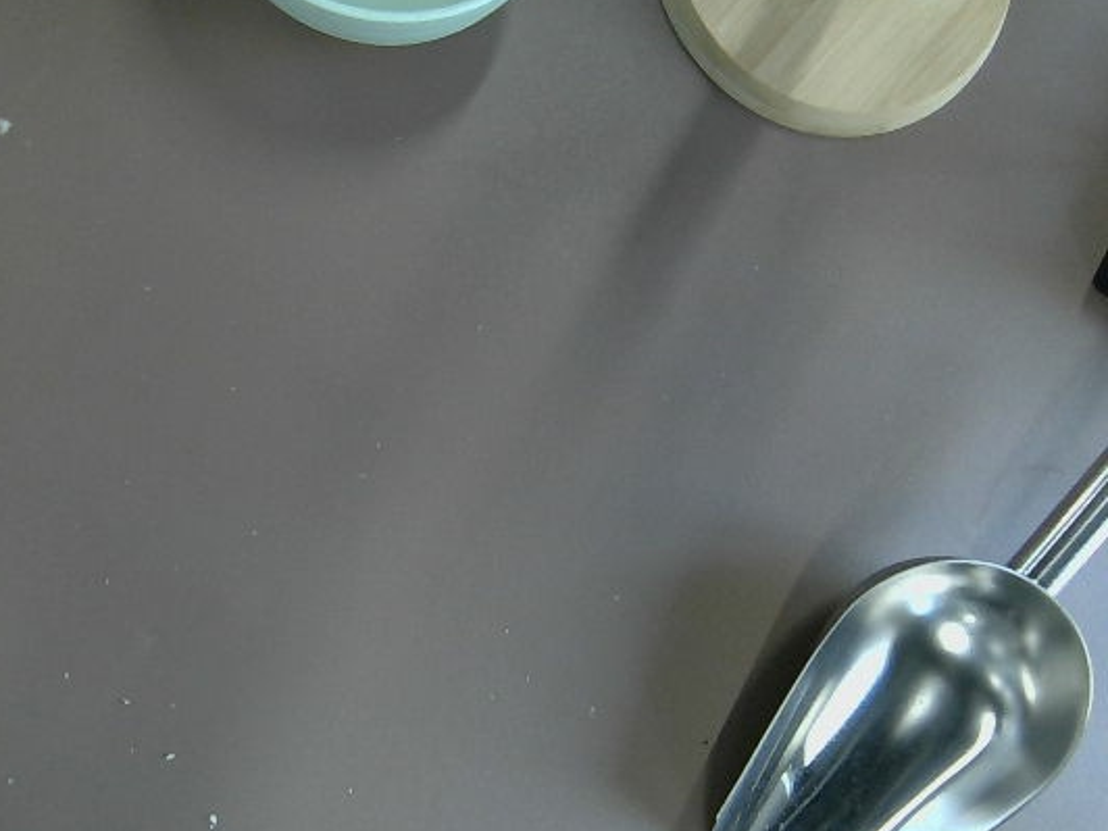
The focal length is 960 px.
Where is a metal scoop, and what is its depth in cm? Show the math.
Position in the image: (938, 704)
Opposite edges: (863, 594), (1022, 802)
Size in pixels = sqrt((1022 - 863)^2 + (802 - 594)^2) = 262 px
Real size ≈ 9.5 cm
Distance = focal length * real size / size in pixels = 960 * 9.5 / 262 = 34.8 cm
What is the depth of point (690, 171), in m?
0.375
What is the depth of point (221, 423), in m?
0.348
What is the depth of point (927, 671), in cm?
35.3
